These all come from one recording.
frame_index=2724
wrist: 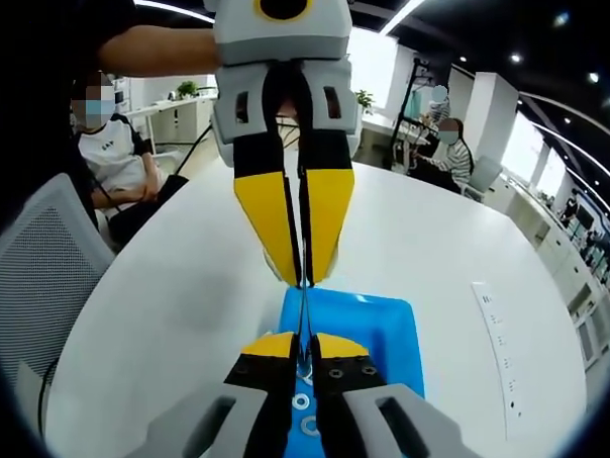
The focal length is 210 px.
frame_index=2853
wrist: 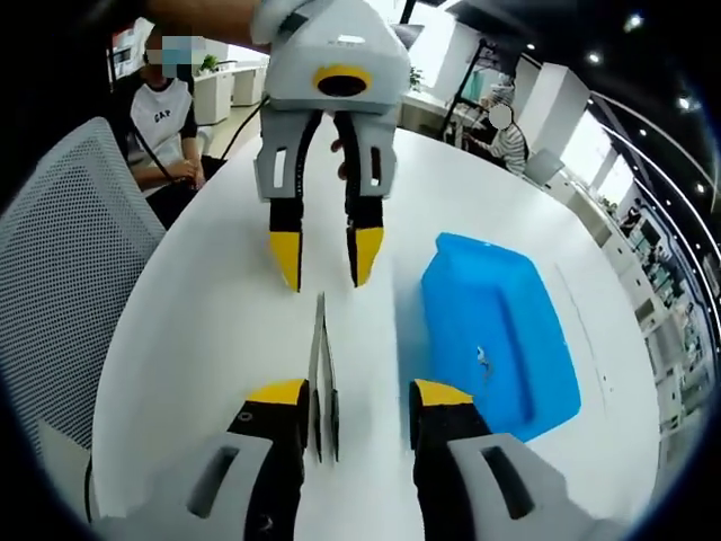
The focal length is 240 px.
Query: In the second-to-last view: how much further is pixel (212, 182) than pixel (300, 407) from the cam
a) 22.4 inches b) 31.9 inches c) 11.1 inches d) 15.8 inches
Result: c
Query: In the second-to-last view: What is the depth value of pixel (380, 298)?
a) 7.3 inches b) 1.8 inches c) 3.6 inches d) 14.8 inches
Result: a
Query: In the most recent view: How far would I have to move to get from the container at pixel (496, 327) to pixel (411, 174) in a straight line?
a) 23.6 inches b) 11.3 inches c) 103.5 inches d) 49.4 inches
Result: b
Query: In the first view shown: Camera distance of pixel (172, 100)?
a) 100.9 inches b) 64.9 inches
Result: a
